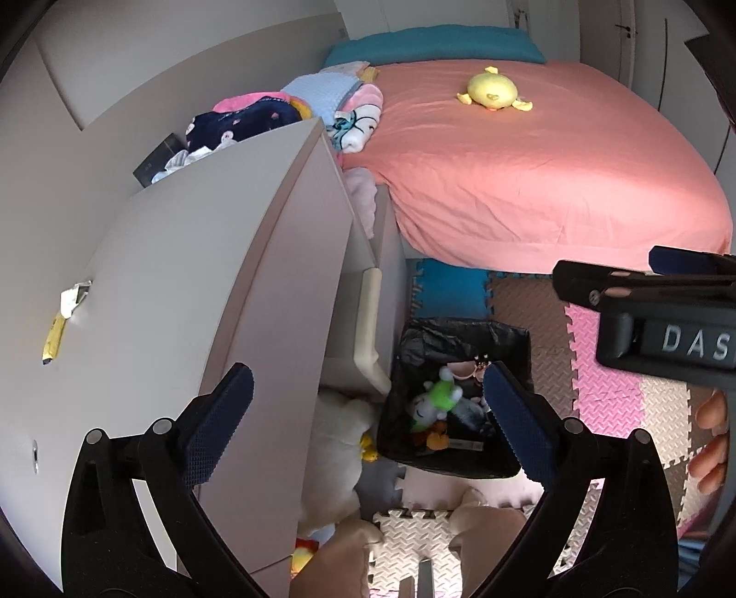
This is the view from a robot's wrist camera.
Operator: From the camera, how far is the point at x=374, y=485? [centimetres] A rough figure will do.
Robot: That's 68 centimetres.
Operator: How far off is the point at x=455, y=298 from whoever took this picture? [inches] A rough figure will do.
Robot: 37 inches.
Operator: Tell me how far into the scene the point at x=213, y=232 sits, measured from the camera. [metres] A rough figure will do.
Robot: Roughly 0.22 metres from the viewpoint.
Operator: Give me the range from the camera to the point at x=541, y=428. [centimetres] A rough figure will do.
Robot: I'd estimate 6 centimetres.
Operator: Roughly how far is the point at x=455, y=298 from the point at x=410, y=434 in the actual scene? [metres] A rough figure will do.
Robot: roughly 0.49 metres
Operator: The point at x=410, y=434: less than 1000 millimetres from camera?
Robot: yes
